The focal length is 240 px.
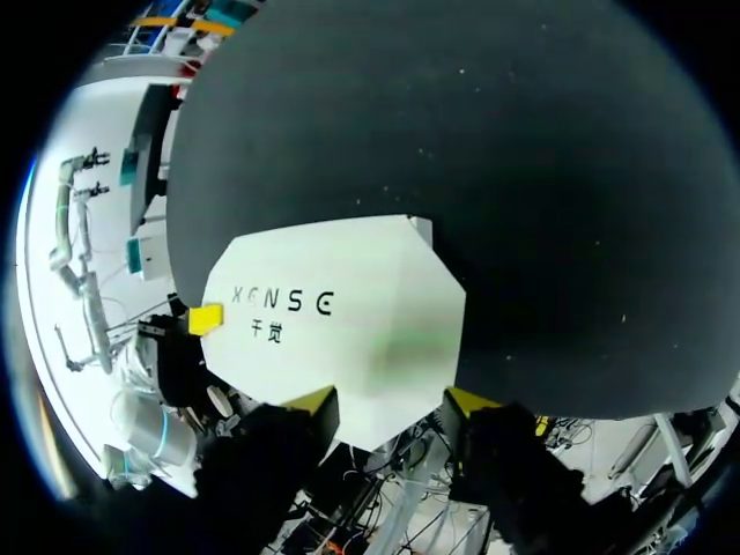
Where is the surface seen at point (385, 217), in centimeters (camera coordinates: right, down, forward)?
(-0.1, -5.0, 15.0)

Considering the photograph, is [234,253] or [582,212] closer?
[582,212]

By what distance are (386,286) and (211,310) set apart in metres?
0.181

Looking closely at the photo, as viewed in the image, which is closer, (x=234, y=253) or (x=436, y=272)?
(x=436, y=272)

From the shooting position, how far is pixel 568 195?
121 mm

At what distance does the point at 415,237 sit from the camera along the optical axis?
14.1cm

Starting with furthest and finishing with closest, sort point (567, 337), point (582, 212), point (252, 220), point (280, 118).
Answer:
1. point (252, 220)
2. point (280, 118)
3. point (567, 337)
4. point (582, 212)

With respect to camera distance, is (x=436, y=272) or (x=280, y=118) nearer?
(x=436, y=272)

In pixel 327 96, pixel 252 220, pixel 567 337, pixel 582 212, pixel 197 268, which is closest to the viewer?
pixel 582 212

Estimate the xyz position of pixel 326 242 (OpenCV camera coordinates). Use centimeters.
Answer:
(-4.2, -3.8, 16.4)

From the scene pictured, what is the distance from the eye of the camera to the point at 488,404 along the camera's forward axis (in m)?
0.085

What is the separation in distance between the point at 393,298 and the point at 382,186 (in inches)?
3.83

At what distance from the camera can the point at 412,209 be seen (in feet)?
0.568

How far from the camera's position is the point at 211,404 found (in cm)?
172.9

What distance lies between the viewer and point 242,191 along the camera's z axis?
0.832 ft

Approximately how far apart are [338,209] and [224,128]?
0.958 feet

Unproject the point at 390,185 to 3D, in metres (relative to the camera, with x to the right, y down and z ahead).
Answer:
(0.003, -0.086, 0.175)

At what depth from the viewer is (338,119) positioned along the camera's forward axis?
6.94 inches

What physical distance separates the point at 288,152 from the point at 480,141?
18.9cm

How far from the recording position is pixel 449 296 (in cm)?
13.3

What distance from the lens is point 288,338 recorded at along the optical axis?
6.31 inches

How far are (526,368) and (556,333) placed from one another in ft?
0.122

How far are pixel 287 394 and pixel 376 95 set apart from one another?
0.254 metres
